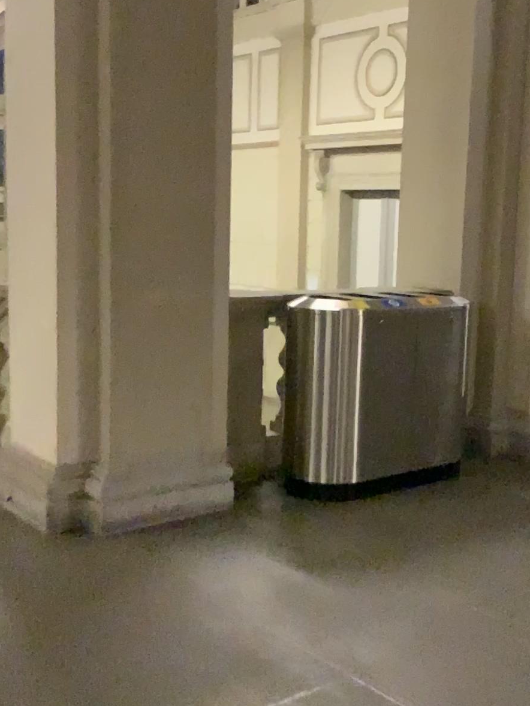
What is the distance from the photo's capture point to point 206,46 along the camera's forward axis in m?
4.39

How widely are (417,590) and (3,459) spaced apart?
83.4 inches

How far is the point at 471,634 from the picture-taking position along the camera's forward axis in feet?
10.9

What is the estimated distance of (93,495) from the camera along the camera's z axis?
4326mm

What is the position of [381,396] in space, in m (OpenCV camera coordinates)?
(0.60, 0.23, 4.94)

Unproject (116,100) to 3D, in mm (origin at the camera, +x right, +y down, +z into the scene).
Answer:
(-640, -1092, 4158)

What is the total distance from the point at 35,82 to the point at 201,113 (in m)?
0.74

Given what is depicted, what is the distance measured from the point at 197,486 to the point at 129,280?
3.43ft

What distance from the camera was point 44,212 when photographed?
13.9ft

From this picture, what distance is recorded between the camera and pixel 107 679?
2.97 metres

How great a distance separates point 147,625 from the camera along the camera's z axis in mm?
3369

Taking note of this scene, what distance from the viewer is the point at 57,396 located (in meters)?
4.32

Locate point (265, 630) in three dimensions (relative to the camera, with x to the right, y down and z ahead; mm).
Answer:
(1, 961, 3347)

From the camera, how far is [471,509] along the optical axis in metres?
4.82

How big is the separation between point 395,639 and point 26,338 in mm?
2180

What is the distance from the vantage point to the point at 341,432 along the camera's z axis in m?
4.74
